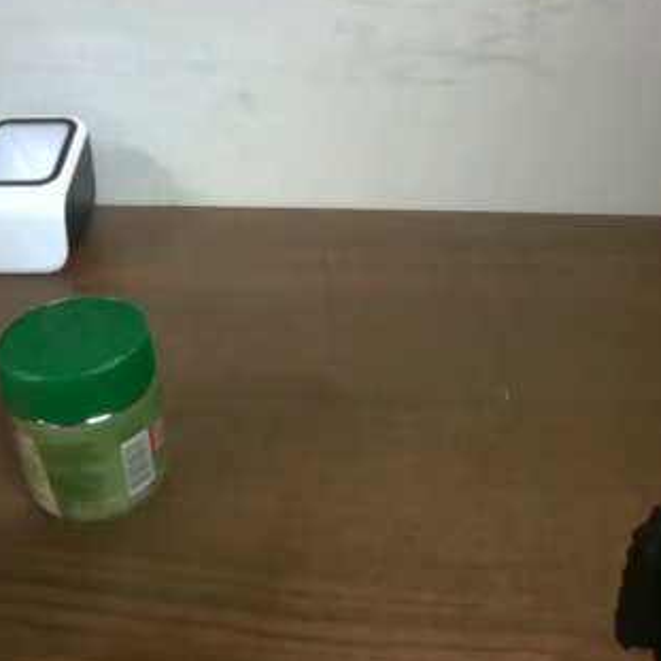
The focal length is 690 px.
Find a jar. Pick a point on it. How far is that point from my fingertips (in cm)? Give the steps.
Where the fingertips would meet: at (277, 539), depth ≈ 9.5 cm
Jar: at (75, 349), depth ≈ 29.0 cm
Forward = object depth - fingertip depth = 29.0 - 9.5 = 19.5 cm
Right of the fingertips ≈ -8.5 cm
Down from the fingertips ≈ -0.8 cm
Distance = √(forward² + right² + down²) = √(19.5² + (-8.5)² + (-0.8)²) = 21.3 cm
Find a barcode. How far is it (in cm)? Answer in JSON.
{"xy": [137, 449], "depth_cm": 30.4}
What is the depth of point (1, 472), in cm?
34.5
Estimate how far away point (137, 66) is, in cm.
58.2
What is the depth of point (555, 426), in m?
0.37
